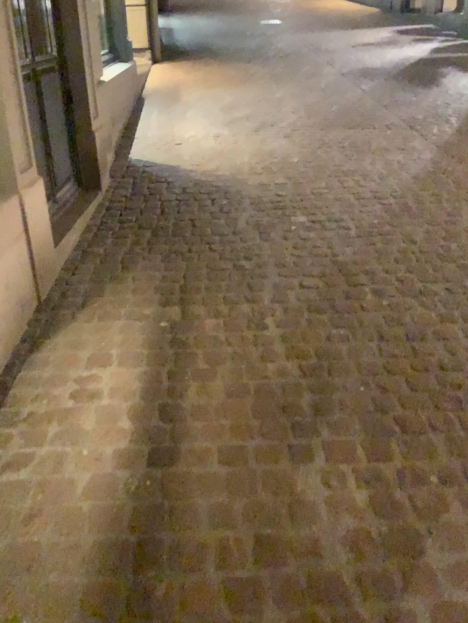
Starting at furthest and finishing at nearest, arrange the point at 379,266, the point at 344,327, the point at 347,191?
the point at 347,191, the point at 379,266, the point at 344,327

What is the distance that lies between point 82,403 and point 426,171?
3.03 meters

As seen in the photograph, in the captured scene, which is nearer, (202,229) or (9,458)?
(9,458)

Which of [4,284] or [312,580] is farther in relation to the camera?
[4,284]

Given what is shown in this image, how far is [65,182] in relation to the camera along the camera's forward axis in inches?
131

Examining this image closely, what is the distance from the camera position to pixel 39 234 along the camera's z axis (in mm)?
2499

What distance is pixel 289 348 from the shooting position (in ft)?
7.52

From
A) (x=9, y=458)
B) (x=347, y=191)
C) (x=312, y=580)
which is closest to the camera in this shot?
(x=312, y=580)

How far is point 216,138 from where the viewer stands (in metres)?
4.78

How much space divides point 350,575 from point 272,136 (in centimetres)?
395

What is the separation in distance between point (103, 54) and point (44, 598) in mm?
3675

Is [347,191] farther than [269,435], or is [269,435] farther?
[347,191]

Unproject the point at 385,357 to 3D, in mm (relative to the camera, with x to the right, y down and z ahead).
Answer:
(549, 165, 2231)

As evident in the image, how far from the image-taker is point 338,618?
1.36 meters

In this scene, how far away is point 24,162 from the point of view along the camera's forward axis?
7.91ft

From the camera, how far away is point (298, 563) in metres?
1.48

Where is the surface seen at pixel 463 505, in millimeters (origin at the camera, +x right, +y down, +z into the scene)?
(613, 517, 1639)

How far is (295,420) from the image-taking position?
1933mm

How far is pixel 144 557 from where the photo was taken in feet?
4.91

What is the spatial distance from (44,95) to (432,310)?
2230 millimetres

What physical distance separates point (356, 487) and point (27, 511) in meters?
0.88

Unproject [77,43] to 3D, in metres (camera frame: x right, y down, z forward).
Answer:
(-0.86, -1.48, 3.38)

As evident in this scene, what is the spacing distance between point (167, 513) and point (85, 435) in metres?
0.41
